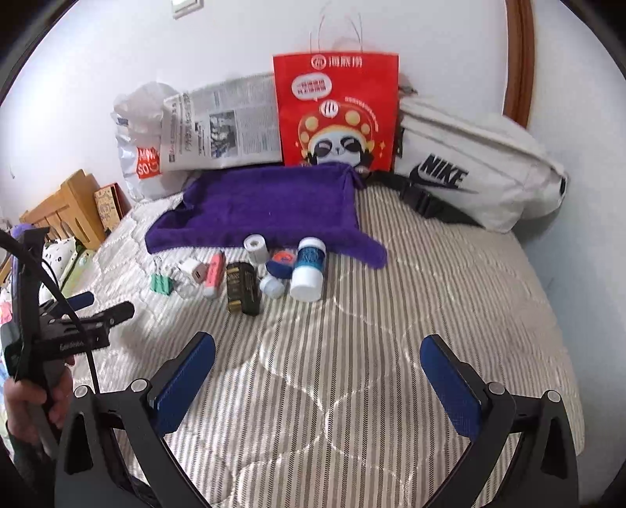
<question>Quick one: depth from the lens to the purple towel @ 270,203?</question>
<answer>42.5 centimetres.</answer>
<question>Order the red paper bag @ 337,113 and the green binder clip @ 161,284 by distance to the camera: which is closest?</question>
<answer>The green binder clip.</answer>
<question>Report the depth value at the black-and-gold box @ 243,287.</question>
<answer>28.4 centimetres.</answer>
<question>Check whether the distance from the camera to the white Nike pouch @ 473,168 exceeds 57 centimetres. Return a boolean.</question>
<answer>False</answer>
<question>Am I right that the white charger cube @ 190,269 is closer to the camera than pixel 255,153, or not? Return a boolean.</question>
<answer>True</answer>
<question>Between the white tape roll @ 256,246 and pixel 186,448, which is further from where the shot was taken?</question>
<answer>The white tape roll @ 256,246.</answer>
